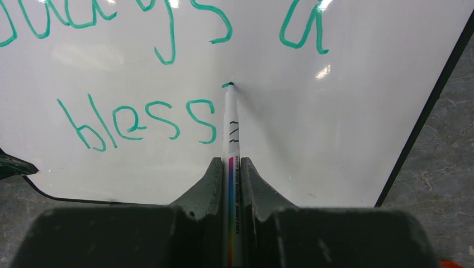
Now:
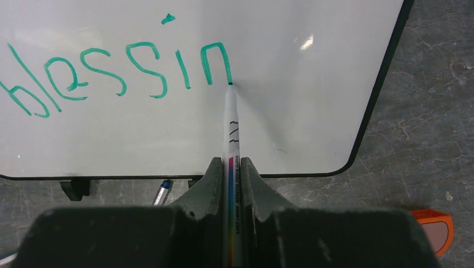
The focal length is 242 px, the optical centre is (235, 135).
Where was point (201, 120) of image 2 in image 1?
hidden
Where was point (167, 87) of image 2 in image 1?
[217, 137]
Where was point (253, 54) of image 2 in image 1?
[298, 118]
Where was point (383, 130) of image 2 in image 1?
[406, 179]
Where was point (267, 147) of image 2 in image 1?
[298, 192]
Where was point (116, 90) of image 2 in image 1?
[170, 135]
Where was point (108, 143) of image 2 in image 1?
[152, 176]
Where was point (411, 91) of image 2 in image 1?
[435, 144]
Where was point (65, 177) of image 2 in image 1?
[103, 202]
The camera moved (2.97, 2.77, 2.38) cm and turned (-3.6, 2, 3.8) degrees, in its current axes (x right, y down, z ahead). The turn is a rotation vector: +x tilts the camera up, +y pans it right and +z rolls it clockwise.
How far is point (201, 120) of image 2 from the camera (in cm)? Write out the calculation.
Match in image 1: hidden, so can't triangulate
Depth ≈ 21.4 cm
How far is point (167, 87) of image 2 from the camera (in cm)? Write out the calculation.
Match in image 1: (217, 137)
Lens distortion: small
With the camera's turn undone = (217, 137) rotated by (3.6, -2, -3.8) degrees = (208, 123)
Shift in x = 208 - 167 = 41 px
Pixels from centre = 208 - 235 = -27 px
Depth = (focal length × move right - pixels from centre × move ahead) / shift = (242 × 2.97 - (-27) × 2.38) / 41 = (718.74 - (-64.26)) / 41 = 783 / 41 = 19.1 cm
